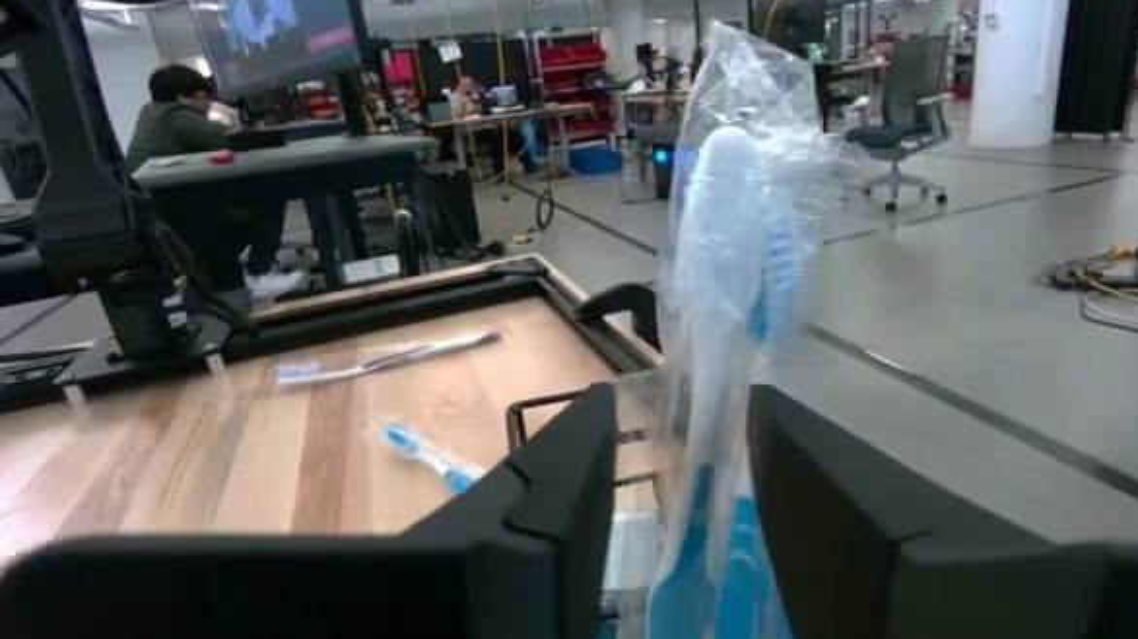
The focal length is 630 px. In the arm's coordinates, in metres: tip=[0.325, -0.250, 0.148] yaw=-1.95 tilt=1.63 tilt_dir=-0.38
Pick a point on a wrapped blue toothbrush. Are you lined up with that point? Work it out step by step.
Wrapped blue toothbrush: at (723, 241)
Going straight down, the gripper lands at: (683, 407)
Gap right in the image ~ 0.009 m
Gap up in the image ~ 0.001 m
Image right, in the arm's axes = (cos(yaw), sin(yaw)) = (cos(-1.95), sin(-1.95)) = (-0.370, -0.929)
Image up, in the arm's axes = (-sin(yaw), cos(yaw)) = (0.929, -0.370)
Move = gap right * image right + gap up * image up = 0.009 * (-0.370, -0.929) + 0.001 * (0.929, -0.370) = (-0.002, -0.009) m
Target = tip + move = (0.325, -0.250) + (-0.002, -0.009) = (0.323, -0.259) m
Length of the move = sqrt((-0.002)**2 + (-0.009)**2) = 0.009 m
Lined up (within 0.02 m)? 0.009 < 0.02, so yes
